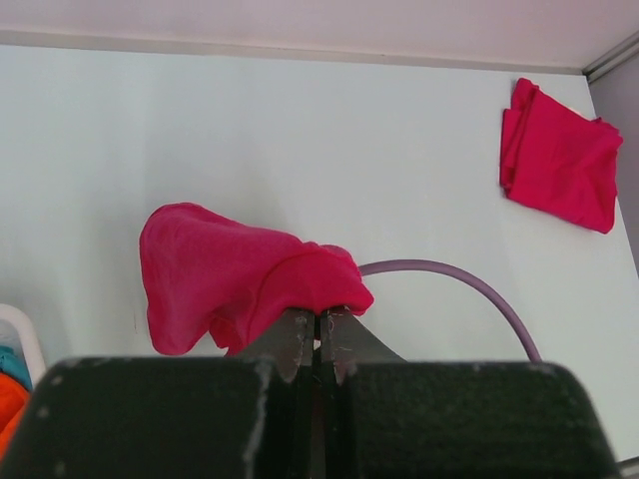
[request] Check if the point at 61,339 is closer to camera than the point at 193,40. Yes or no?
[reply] Yes
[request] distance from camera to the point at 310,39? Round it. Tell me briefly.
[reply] The camera is 24 inches from the point at 310,39.
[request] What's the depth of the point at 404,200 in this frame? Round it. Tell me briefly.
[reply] About 24 inches.
